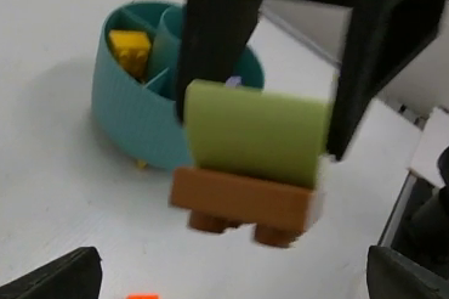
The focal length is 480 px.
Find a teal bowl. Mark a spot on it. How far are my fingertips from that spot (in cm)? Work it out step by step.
Where the fingertips would meet: at (230, 256), depth ≈ 14.9 cm
Teal bowl: at (132, 112), depth ≈ 37.4 cm
Forward = object depth - fingertip depth = 37.4 - 14.9 = 22.5 cm
Right of the fingertips ≈ -8.6 cm
Down from the fingertips ≈ -8.9 cm
Straight-line distance = √(forward² + right² + down²) = √(22.5² + (-8.6)² + (-8.9)²) = 25.7 cm
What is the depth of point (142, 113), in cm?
37.0
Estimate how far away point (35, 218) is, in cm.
36.6
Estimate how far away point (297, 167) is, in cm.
10.4
